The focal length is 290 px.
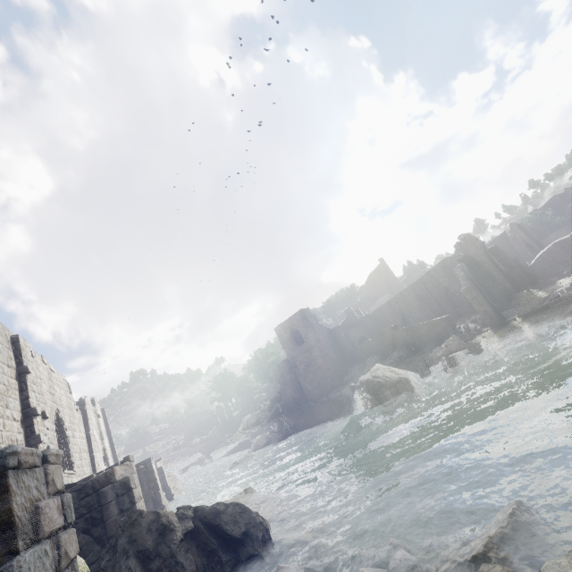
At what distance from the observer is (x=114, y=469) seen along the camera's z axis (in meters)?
10.8

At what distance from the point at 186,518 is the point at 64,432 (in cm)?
1258

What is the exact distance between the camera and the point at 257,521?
7.71 metres

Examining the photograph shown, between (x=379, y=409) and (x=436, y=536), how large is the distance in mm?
14267

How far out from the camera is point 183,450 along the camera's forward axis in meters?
65.0

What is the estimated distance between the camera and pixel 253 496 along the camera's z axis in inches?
491

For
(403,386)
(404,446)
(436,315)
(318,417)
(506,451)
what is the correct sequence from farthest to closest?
1. (436,315)
2. (318,417)
3. (403,386)
4. (404,446)
5. (506,451)

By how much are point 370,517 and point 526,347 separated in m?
15.4

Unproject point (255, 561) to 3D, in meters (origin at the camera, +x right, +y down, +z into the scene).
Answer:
(-0.79, 7.05, 7.31)

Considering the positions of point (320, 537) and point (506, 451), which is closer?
point (320, 537)

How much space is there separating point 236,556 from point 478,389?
15.3m

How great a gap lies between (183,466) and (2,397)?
38.0 meters

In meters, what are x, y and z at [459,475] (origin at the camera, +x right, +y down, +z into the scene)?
(5.67, 6.20, 9.34)

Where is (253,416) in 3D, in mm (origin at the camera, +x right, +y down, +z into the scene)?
(-5165, 20730, 45281)

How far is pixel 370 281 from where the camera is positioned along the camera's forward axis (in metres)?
78.9

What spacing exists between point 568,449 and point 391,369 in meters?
15.9

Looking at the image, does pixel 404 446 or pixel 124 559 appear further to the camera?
pixel 404 446

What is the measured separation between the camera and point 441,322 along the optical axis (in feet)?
87.8

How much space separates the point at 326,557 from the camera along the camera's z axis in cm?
673

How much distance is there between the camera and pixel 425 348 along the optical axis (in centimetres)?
2812

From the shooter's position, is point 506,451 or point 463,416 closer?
point 506,451

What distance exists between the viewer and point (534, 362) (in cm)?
1595

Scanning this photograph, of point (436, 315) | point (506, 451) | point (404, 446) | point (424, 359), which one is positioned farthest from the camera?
point (436, 315)
